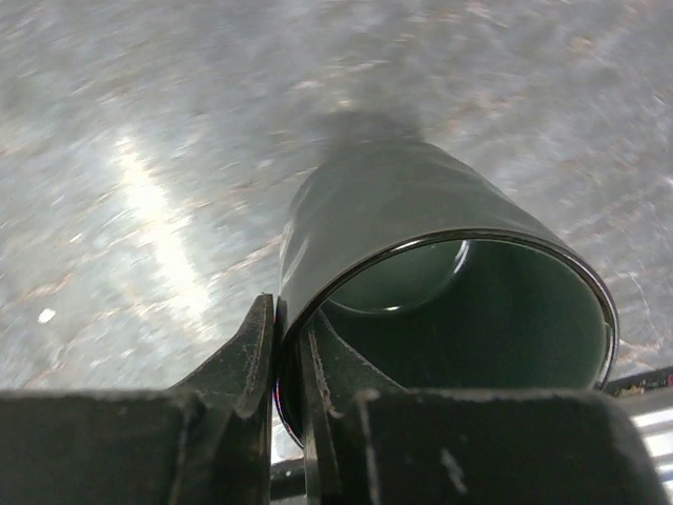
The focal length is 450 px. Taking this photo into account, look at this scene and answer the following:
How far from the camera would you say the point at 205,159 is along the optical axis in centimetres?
22.6

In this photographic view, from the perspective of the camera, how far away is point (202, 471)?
0.114 feet

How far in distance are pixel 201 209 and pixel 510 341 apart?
16.0 centimetres

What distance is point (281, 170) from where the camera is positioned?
0.763ft

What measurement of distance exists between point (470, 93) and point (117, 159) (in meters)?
0.180

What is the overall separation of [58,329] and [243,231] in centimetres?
12.8

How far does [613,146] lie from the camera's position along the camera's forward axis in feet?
0.808

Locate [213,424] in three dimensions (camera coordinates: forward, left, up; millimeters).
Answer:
(38, 11, -15)

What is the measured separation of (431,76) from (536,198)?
8.8 centimetres

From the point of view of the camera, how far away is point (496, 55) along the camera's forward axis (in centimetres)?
22.3

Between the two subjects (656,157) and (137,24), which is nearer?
(137,24)

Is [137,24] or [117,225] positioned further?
[117,225]

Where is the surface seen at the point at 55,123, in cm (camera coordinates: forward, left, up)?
(21.2, 14.0, 6.4)

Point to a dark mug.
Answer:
[396,200]

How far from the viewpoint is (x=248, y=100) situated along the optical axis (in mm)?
218

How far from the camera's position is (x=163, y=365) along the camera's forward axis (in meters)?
0.269

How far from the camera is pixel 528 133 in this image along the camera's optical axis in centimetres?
23.9

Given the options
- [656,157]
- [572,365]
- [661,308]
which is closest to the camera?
[572,365]
